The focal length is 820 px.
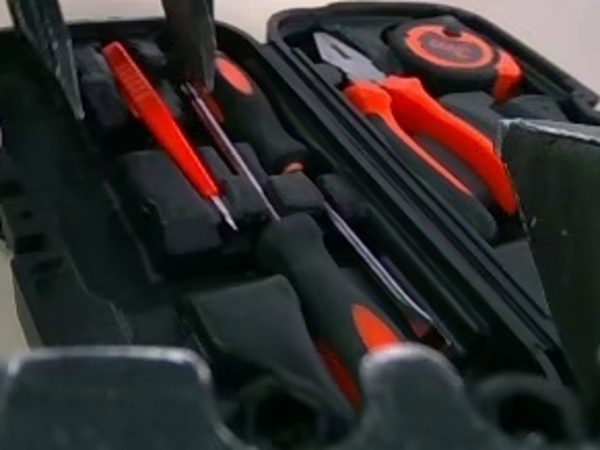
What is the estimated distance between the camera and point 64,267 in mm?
237

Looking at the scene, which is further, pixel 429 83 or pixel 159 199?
pixel 429 83

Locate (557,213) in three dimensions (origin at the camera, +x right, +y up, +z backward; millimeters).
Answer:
(28, 2, -94)

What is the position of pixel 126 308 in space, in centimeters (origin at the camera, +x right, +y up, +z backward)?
(-5.3, -2.5, -24.9)

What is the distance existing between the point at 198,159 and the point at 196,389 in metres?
0.25

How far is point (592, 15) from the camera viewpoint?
0.60 metres

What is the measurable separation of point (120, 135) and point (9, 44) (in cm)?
6.4

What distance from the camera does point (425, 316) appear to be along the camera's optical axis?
0.27 metres

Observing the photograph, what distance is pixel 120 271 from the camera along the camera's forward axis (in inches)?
10.44

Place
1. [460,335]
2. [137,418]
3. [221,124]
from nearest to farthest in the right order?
1. [137,418]
2. [460,335]
3. [221,124]

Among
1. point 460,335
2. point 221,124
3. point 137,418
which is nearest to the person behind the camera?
point 137,418

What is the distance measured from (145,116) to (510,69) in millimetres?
198

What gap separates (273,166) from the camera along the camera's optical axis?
1.025 ft

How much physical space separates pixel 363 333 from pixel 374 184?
3.04 inches

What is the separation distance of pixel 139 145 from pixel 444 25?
0.670ft

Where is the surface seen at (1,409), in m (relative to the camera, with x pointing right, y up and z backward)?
(-0.018, -0.011, -0.048)

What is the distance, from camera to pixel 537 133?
0.322ft

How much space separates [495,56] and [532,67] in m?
0.02

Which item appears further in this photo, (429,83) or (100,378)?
(429,83)

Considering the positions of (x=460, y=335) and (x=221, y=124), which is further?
(x=221, y=124)

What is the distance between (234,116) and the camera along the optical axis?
13.02 inches

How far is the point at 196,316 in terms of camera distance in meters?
0.25

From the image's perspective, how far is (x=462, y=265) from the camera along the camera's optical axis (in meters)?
0.28
